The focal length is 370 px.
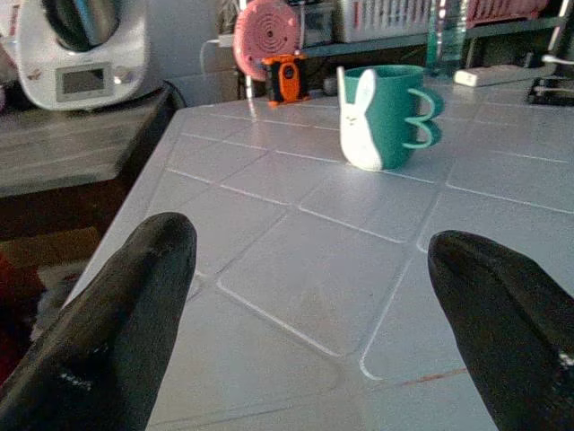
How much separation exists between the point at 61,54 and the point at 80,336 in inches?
35.83

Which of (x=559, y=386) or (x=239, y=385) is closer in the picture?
(x=559, y=386)

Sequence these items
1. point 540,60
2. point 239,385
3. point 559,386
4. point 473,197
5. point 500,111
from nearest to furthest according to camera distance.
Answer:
point 559,386 → point 239,385 → point 473,197 → point 500,111 → point 540,60

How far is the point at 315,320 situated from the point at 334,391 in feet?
0.145

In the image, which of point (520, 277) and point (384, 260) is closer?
point (520, 277)

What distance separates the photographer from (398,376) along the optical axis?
0.167 m

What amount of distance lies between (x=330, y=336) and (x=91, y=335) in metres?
0.151

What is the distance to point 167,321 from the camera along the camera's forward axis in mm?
80

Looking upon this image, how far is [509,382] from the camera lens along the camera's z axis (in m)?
0.069

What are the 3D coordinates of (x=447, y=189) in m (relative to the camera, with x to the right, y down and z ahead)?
(0.140, -0.023, 0.320)

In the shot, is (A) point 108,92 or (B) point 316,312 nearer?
(B) point 316,312

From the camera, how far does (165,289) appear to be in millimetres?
78

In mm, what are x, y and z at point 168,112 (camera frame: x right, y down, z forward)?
(-289, -244, 865)

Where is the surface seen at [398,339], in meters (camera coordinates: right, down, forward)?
(0.056, 0.064, 0.184)

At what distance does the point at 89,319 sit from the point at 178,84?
41.01 inches

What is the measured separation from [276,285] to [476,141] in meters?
0.316

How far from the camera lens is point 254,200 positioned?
336 millimetres

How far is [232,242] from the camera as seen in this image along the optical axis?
0.913 feet

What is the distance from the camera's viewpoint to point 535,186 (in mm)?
310

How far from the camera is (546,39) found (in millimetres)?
828

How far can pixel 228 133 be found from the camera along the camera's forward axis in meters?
0.541

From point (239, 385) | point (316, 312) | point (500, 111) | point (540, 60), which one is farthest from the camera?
point (540, 60)

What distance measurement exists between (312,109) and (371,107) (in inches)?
11.95
